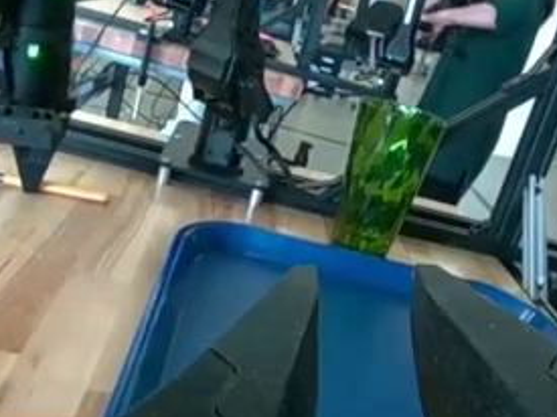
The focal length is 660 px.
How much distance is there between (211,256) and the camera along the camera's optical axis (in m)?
0.602

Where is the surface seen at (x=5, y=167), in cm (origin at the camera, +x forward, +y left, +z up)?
(67.2, 27.4, 4.2)

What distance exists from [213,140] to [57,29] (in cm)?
25.6

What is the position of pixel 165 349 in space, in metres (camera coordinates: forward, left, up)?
(0.439, 0.074, -0.092)

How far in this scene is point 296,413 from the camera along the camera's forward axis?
0.071m

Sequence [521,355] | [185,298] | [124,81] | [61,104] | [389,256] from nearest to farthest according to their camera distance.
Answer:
[521,355], [185,298], [61,104], [389,256], [124,81]

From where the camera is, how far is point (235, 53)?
2.324 ft

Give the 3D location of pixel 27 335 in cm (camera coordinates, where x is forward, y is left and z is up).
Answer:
(42.6, 15.8, -8.0)

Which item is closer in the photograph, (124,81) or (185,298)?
(185,298)

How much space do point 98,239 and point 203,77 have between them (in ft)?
0.799

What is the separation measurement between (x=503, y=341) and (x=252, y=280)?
0.503 m

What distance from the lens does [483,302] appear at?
90 mm

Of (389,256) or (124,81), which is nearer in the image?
(389,256)

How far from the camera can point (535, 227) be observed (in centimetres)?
75.8

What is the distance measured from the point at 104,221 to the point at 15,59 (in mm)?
160

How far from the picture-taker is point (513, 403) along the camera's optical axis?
0.213 ft

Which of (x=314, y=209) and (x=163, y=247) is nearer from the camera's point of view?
(x=163, y=247)

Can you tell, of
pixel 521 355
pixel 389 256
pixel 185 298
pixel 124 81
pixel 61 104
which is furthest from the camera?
pixel 124 81

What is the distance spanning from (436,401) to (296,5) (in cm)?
221.8

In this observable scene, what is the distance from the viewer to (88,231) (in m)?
0.584

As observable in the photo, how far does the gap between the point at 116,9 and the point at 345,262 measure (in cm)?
167.1

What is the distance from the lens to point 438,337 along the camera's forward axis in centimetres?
8.8

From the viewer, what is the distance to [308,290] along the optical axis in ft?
0.313
